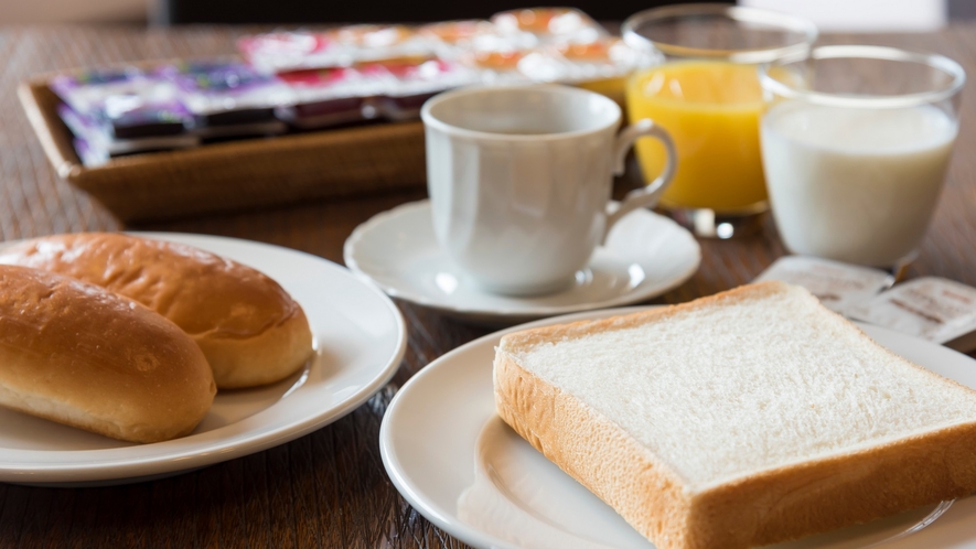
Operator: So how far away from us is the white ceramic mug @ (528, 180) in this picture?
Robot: 555 millimetres
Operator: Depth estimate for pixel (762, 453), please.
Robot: 422 millimetres
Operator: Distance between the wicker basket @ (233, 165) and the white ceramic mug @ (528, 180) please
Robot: 157 millimetres
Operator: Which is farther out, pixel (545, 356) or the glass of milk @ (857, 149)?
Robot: the glass of milk @ (857, 149)
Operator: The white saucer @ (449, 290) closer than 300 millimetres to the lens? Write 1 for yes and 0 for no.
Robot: 0
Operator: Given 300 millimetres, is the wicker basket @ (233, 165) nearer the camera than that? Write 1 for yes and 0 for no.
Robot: 0
